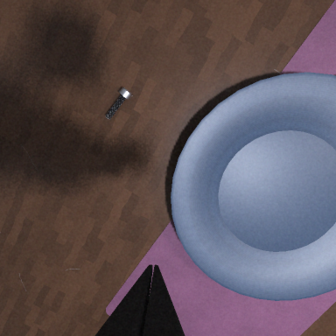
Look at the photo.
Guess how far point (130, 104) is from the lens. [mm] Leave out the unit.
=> 197
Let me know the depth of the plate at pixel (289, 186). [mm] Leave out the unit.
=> 200
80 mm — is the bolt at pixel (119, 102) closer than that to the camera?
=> no
